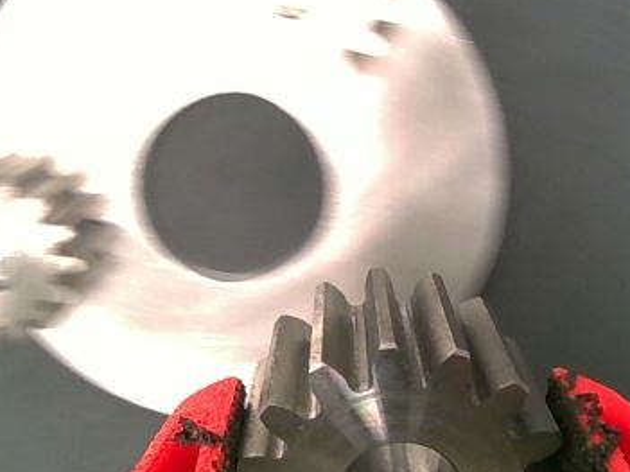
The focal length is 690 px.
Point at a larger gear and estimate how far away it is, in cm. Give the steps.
Position in the image: (399, 426)
Edges: (245, 445), (557, 445)
Apparent span = 557 - 245 = 312 px
True span: about 3.7 cm
Distance = focal length * true span / apparent span = 690 * 3.7 / 312 = 8.2 cm
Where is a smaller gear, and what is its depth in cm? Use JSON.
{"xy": [0, 239], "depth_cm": 14.8}
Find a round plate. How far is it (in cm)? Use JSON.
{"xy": [133, 24], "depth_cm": 16.5}
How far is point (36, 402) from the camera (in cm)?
19.7
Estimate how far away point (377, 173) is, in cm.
17.5
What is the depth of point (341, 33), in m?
0.14
